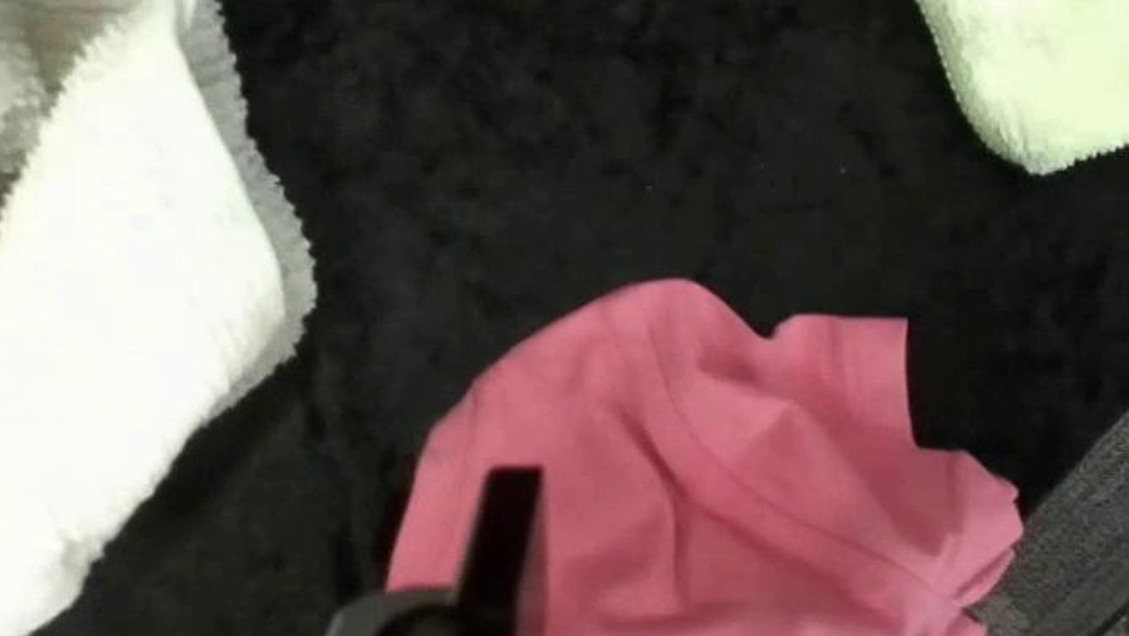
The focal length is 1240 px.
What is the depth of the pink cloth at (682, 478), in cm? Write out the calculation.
True span ~ 13.2 cm
Edges: (473, 384), (964, 606)
Apparent span = sqrt((964 - 473)**2 + (606 - 384)**2) = 539 px
Depth = focal length * true span / apparent span = 1240 * 13.2 / 539 = 30.4 cm
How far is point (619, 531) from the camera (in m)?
0.290
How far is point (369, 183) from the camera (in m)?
0.302
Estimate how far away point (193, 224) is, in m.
0.243
